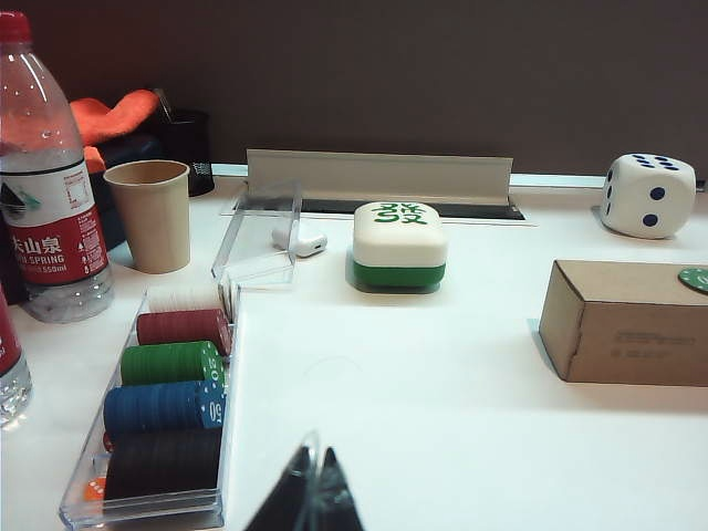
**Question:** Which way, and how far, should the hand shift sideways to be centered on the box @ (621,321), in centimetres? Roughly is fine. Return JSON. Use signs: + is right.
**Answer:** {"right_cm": 18}

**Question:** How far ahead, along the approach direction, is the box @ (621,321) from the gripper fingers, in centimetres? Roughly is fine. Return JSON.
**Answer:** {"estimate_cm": 22}

